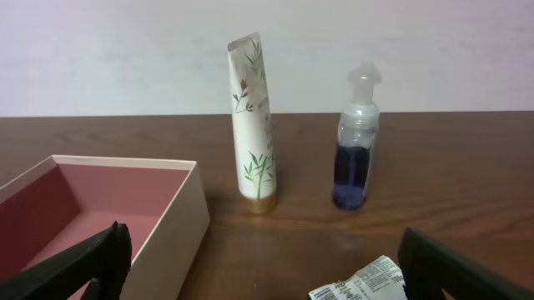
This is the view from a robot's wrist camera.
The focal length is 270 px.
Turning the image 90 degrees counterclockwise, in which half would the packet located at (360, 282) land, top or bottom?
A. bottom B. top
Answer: B
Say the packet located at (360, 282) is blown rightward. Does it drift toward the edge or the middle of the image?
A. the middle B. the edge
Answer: B
